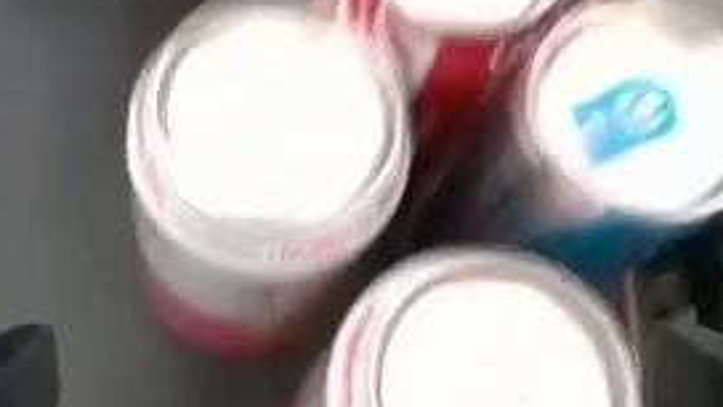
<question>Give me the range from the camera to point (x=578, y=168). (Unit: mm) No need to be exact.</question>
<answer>I'd say 179 mm.</answer>
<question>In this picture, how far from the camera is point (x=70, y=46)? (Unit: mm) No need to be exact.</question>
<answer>That's 307 mm.</answer>
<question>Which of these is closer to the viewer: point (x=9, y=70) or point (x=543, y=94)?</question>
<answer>Pretty sure it's point (x=543, y=94).</answer>
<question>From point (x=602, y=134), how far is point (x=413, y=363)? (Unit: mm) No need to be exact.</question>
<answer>They're about 61 mm apart.</answer>
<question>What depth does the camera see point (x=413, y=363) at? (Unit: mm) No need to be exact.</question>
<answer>Approximately 165 mm.</answer>
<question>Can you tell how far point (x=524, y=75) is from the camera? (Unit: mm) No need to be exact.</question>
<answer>Point (x=524, y=75) sits about 191 mm away.</answer>
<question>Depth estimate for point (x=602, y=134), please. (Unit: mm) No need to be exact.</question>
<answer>The camera is 182 mm from point (x=602, y=134).</answer>
